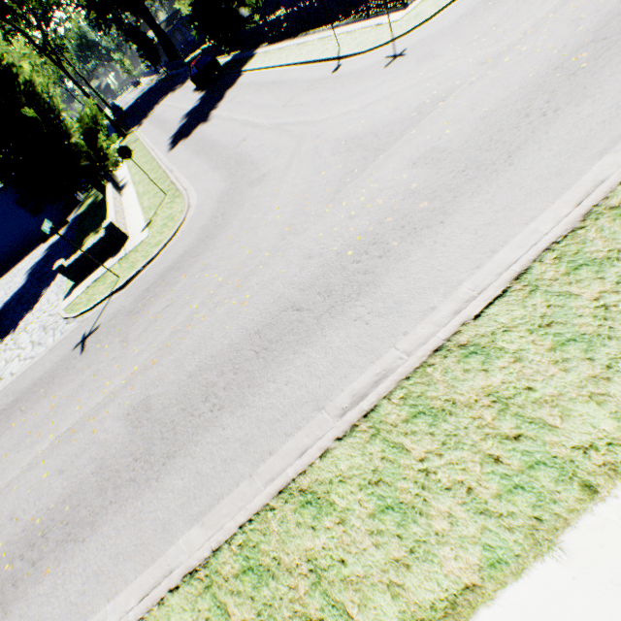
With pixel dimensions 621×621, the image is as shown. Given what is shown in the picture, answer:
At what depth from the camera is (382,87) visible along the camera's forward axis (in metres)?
9.62

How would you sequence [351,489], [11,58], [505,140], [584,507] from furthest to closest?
[11,58] → [505,140] → [351,489] → [584,507]

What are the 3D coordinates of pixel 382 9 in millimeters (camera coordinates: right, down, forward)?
(3334, -13895, 14320)

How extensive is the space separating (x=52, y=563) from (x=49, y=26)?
36501 mm

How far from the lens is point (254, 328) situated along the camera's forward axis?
609 centimetres

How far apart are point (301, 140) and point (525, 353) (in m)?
9.55

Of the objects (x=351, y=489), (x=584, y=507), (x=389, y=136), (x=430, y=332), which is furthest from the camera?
(x=389, y=136)

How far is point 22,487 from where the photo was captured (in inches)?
263

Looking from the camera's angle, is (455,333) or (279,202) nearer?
(455,333)

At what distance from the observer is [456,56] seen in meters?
8.52

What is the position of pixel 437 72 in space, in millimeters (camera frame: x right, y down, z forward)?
(3476, -6539, 8523)

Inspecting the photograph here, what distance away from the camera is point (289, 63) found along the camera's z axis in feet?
55.5

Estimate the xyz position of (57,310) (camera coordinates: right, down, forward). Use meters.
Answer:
(-9.74, 0.02, 11.97)

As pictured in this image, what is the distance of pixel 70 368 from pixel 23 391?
2085 mm

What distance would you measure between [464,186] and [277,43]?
80.2 ft

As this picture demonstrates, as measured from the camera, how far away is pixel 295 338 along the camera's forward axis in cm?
545

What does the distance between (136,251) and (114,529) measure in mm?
9197

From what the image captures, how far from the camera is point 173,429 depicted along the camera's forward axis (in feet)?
18.3

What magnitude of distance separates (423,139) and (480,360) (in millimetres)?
5615

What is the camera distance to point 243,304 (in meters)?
6.70

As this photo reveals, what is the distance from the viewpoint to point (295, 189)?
8.52 metres

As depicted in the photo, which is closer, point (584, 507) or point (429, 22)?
point (584, 507)

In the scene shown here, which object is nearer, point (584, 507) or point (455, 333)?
point (584, 507)
